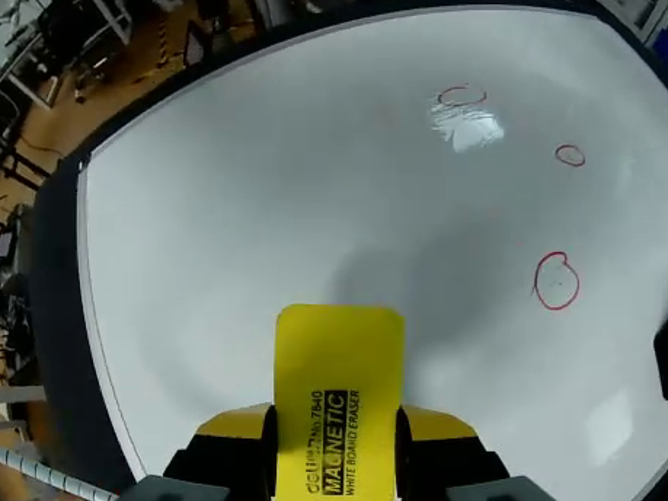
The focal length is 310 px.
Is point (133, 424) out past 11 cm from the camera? Yes.
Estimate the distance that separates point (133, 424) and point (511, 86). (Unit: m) Roughly 0.447 m.
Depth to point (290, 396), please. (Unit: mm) I'd say 94 mm.
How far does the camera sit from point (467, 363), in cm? Point (467, 363) sits about 16.9 cm away.
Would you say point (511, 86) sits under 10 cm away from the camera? No.
